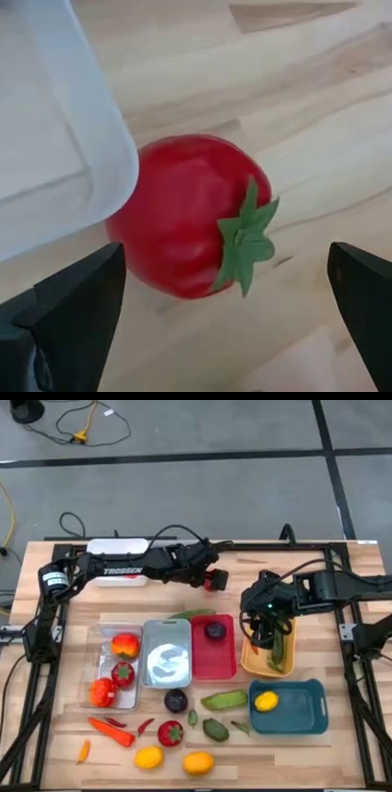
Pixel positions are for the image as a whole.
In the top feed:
Prompt: What two moves in the plane perpendicular to the gripper's axis would put the TCP in line with the red tomato at pixel (186,218) (mm)? Format: JSON Positive means right and up.
Response: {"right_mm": -13, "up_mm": 6}

Prompt: How much reach is still needed along the approach axis to get level with the red tomato at pixel (186,218) (mm)? Format: JSON
Response: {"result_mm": 19}

